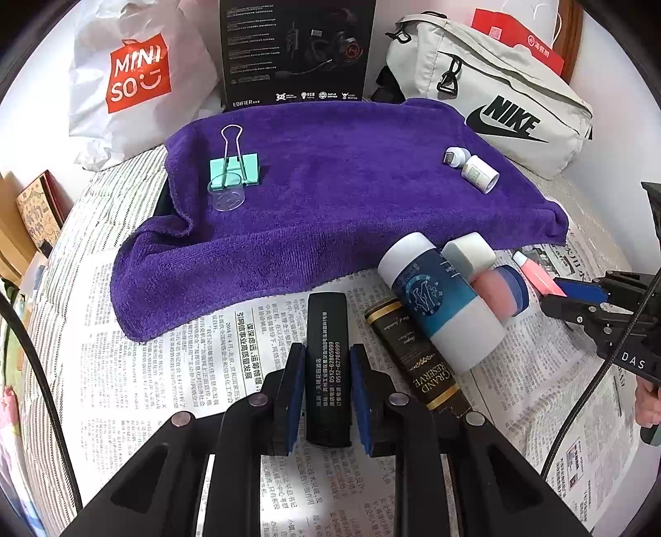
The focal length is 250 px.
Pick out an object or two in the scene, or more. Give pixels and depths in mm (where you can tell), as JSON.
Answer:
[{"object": "clear cup", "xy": [226, 196]}, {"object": "blue-and-white bottle", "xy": [438, 302], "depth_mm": 112}, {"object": "black Edifier box", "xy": [298, 50]}, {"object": "newspaper", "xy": [165, 372], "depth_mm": 114}, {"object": "black rectangular box", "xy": [327, 364], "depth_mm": 115}, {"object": "Nike bag", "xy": [496, 95]}]

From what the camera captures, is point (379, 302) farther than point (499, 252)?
No

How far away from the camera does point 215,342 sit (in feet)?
0.42

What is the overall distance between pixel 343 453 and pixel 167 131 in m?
0.38

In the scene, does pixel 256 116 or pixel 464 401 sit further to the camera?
pixel 256 116

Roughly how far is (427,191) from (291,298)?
0.15 metres

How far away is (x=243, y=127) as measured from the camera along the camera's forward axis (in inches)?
8.73

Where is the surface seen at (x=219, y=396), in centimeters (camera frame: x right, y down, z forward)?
(-5.4, 5.6, 11.2)

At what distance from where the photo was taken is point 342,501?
0.09 m

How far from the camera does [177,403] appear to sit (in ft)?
0.35

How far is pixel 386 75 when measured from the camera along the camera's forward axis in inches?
13.23

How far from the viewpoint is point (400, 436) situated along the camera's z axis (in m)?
0.06

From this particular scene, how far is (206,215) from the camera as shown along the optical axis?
16.9 centimetres

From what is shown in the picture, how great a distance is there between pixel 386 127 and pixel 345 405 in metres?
0.30

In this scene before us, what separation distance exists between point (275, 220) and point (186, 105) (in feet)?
0.81

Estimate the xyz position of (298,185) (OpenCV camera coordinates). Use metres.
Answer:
(-0.022, -0.081, 0.190)

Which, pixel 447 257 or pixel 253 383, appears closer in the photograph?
pixel 253 383

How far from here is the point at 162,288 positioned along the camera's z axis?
4.48 inches
